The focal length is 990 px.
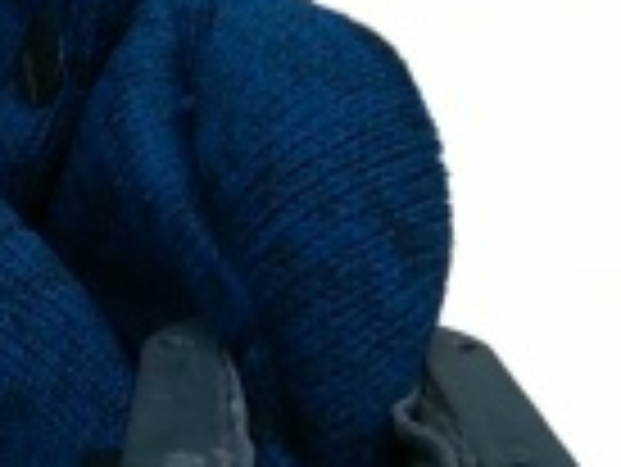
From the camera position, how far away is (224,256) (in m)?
0.09

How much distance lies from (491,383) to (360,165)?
2.3 centimetres

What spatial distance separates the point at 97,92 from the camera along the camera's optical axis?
10.6cm

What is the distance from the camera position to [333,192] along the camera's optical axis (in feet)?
0.29

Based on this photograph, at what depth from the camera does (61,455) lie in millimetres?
94

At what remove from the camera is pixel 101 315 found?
0.333 ft

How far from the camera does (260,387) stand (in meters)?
0.09

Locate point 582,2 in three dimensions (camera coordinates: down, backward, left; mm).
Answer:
(-91, -415, -107)

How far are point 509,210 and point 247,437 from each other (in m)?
0.26

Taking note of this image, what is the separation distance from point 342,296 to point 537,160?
0.28 m

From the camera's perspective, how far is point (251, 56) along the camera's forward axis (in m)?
0.10

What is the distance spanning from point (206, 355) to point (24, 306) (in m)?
0.02

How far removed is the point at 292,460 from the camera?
0.293 ft

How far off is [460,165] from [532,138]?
3.3 cm

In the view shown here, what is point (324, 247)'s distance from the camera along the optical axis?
8.9 cm

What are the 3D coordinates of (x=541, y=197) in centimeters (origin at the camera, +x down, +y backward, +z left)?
(-1.1, -34.3, -7.7)

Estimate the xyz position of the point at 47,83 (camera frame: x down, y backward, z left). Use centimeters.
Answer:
(-1.7, -11.1, 3.0)

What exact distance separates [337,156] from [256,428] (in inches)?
1.02
